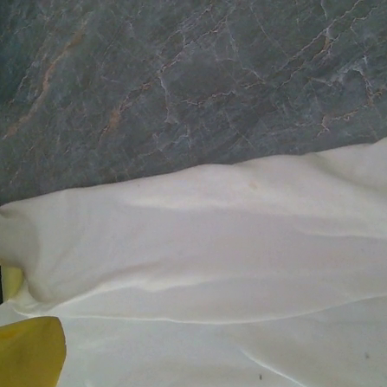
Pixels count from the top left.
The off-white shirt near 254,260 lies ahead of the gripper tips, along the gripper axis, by 13.5 centimetres.
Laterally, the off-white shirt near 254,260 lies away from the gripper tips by 1.6 centimetres to the right.
